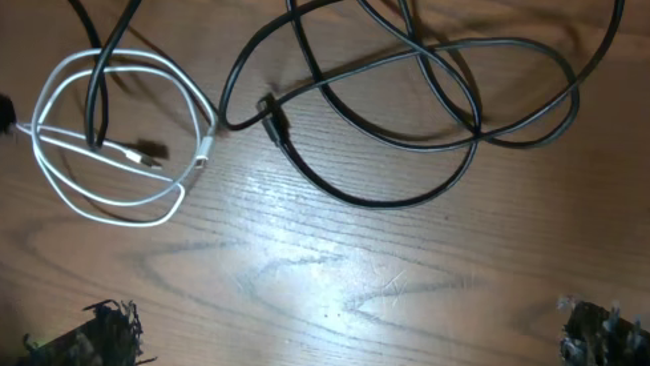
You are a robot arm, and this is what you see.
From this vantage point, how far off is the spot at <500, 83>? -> I'd estimate 29.2 centimetres.
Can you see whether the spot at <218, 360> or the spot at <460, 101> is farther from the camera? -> Looks like the spot at <218, 360>.
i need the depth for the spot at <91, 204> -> 37.0 centimetres from the camera.
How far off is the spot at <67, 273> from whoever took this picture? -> 39.9 centimetres.
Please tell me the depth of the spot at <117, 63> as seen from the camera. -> It's 32.5 centimetres away.
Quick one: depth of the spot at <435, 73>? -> About 29.7 centimetres from the camera.
